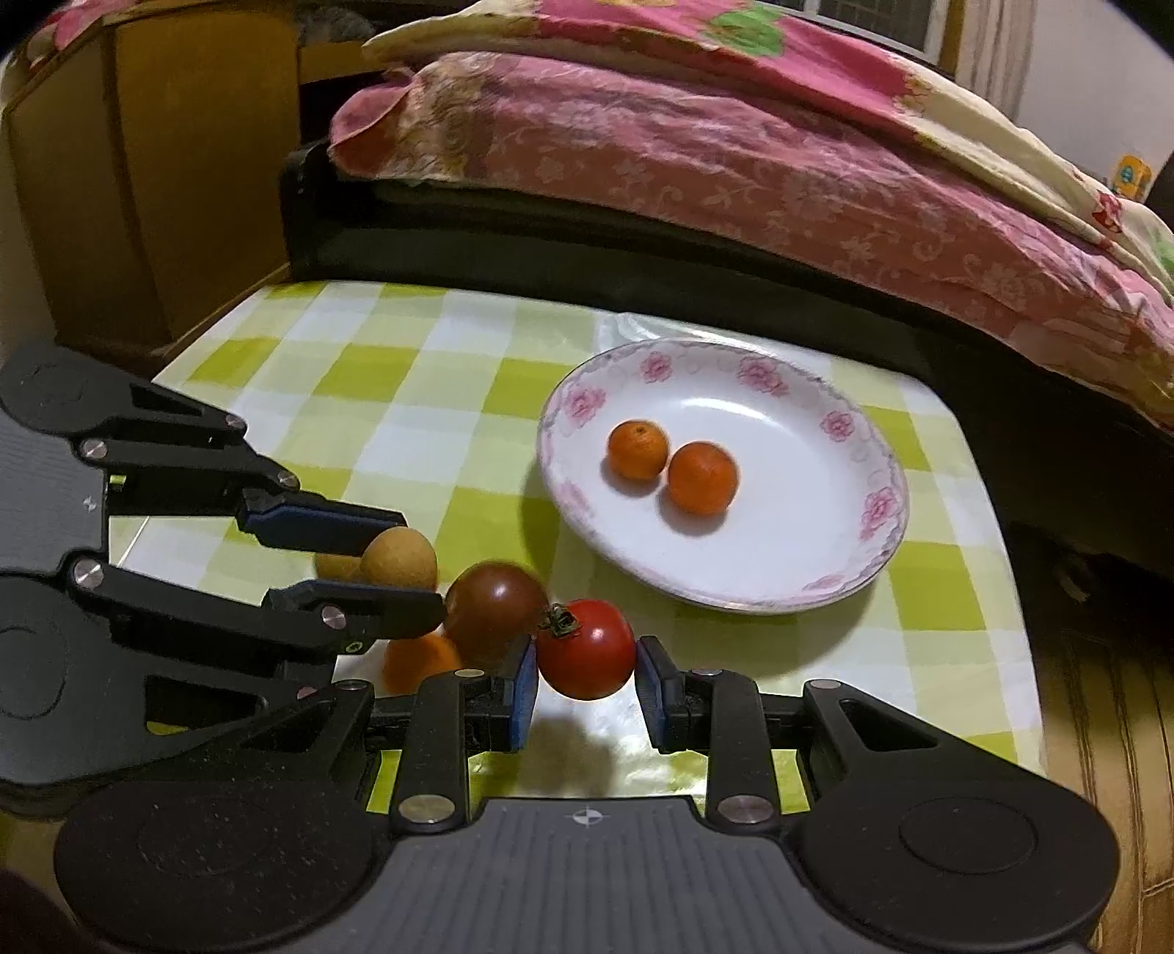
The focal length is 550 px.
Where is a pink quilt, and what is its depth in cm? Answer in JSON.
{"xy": [771, 162], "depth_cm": 28.5}
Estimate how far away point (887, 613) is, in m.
0.227
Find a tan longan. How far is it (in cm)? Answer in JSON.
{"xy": [400, 560], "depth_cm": 15.6}
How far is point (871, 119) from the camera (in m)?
0.265
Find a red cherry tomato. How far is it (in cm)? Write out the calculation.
Location: (585, 648)
Endpoints: (586, 599), (586, 701)
Size in pixels = 701 - 599 = 102 px
Physical size ~ 2.7 cm
Depth = focal length * physical size / size in pixels = 550 * 2.7 / 102 = 14.6 cm
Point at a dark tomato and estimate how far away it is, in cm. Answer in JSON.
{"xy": [494, 611], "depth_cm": 18.3}
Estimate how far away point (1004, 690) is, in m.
0.196
